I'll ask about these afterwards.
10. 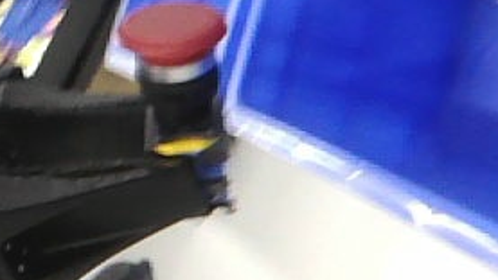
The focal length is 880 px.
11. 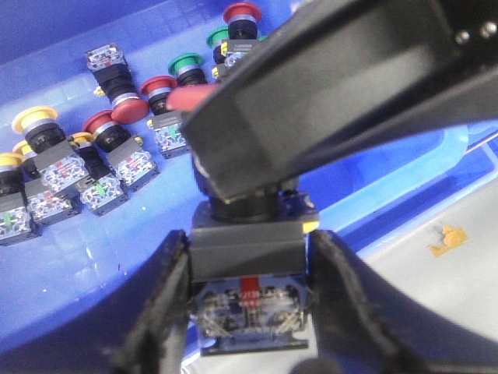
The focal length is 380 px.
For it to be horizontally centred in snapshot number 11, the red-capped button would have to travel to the right.
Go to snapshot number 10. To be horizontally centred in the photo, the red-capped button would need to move right.
